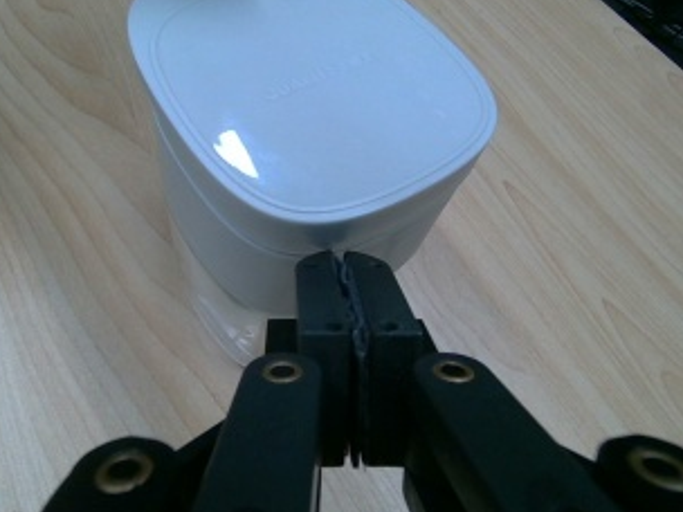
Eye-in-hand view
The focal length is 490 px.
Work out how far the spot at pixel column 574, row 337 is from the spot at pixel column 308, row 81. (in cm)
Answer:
Just about 19.1 centimeters.
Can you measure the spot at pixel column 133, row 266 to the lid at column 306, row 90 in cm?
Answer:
Just about 14.2 centimeters.
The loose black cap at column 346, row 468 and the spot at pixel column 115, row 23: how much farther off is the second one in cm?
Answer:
I don't see a loose black cap.
